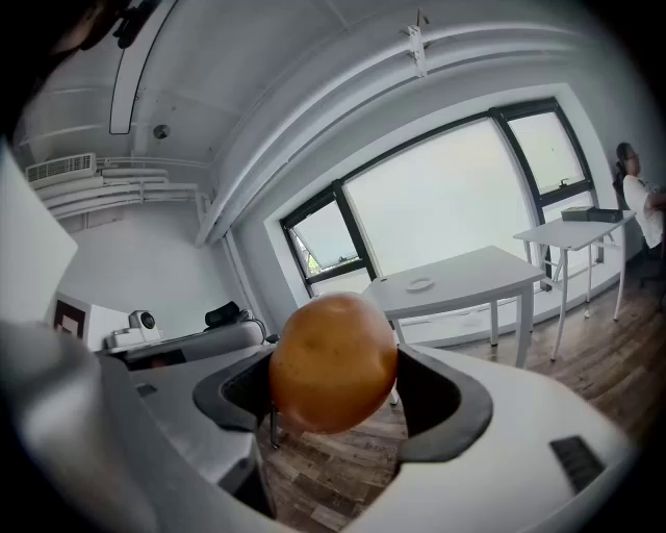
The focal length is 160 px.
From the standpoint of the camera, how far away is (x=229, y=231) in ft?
6.196

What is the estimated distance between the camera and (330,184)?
1.522 metres

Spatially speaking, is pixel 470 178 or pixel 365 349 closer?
pixel 365 349

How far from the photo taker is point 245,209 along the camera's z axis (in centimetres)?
169.4

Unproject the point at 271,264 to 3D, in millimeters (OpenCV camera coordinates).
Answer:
(-787, -6, 1851)

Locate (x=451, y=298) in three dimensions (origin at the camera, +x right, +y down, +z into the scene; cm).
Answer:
(42.7, 12.1, 49.9)

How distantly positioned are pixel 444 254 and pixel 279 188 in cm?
174.2

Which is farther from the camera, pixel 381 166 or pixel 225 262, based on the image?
pixel 225 262

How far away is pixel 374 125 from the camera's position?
0.943m

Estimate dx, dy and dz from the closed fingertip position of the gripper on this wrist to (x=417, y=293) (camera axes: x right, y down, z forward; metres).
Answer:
(0.389, 0.075, 0.568)

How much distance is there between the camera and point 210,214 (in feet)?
4.571

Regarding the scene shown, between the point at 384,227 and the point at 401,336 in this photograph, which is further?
the point at 384,227

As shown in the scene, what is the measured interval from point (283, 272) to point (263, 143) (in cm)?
130.1

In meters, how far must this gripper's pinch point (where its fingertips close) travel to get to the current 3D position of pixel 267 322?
2.355

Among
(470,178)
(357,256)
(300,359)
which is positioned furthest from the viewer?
(357,256)

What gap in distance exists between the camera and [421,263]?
1375mm

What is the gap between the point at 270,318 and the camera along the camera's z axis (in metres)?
2.147

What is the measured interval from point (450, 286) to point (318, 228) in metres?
1.558

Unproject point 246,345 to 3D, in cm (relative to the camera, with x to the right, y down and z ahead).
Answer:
(-6.7, 6.0, 10.1)

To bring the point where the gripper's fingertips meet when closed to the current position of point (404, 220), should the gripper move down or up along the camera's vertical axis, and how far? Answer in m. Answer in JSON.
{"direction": "up", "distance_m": 0.470}

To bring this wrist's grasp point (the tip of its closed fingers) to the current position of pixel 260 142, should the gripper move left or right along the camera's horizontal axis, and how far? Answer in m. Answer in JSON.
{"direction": "left", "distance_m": 0.511}

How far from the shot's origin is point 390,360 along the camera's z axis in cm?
8.1

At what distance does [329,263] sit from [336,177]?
43.01 inches

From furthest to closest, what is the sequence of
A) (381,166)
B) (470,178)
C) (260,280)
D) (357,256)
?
(260,280) > (357,256) > (381,166) > (470,178)

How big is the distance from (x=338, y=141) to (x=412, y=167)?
0.681 metres

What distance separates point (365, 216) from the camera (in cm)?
151.7

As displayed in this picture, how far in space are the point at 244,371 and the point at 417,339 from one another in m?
1.582
